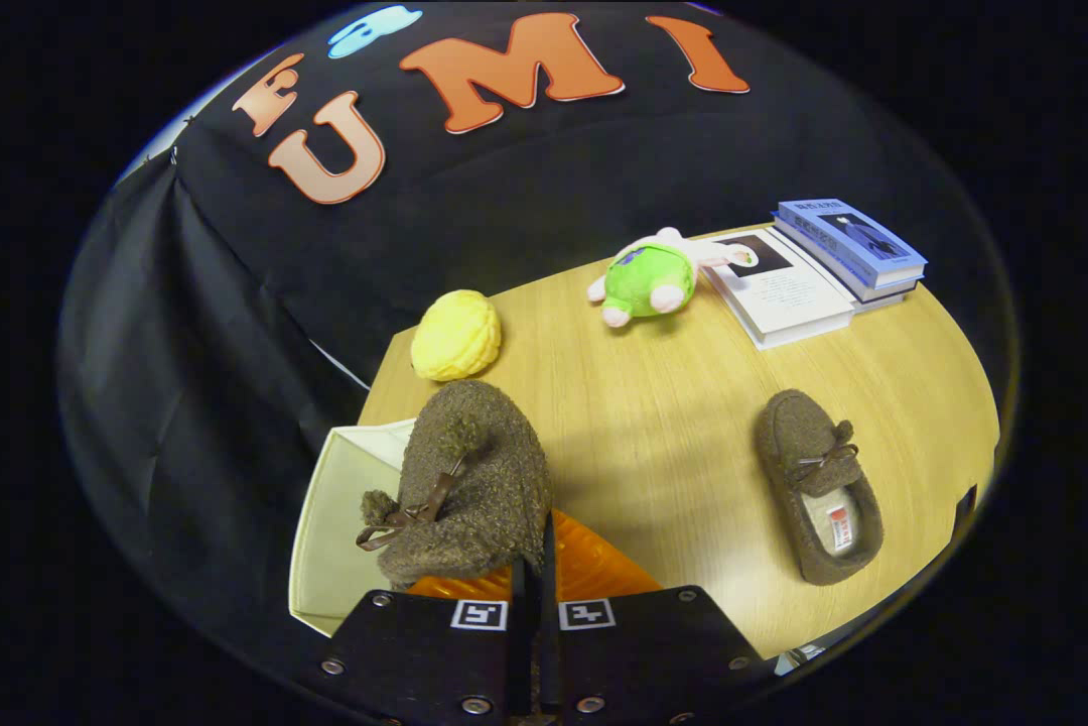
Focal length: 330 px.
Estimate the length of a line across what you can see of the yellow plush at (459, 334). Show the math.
Actual size ≈ 14.8 cm
Edge pixels: (410, 346), (500, 325)
Size in pixels = √((500 - 410)² + (346 - 325)²) = 92 px
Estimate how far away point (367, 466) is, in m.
0.326
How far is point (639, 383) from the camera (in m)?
0.407
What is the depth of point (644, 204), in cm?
56.2
